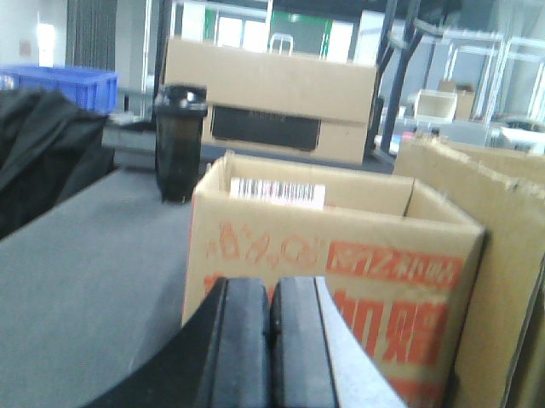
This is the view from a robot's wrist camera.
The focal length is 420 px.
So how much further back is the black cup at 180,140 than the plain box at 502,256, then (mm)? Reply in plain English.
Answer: Relative to the plain box at 502,256, the black cup at 180,140 is further back by 450 millimeters.
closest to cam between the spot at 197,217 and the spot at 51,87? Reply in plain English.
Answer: In this photo, of the spot at 197,217 and the spot at 51,87, the one closer to the camera is the spot at 197,217.
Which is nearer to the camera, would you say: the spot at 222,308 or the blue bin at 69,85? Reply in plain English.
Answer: Of the spot at 222,308 and the blue bin at 69,85, nearest the camera position is the spot at 222,308.
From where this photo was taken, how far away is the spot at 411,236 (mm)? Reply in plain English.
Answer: Along the camera's viewing axis, the spot at 411,236 is 299 millimeters out.
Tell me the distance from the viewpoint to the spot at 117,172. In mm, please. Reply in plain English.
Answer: The spot at 117,172 is at a depth of 933 millimeters.
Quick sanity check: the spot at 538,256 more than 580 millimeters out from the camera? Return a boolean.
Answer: false
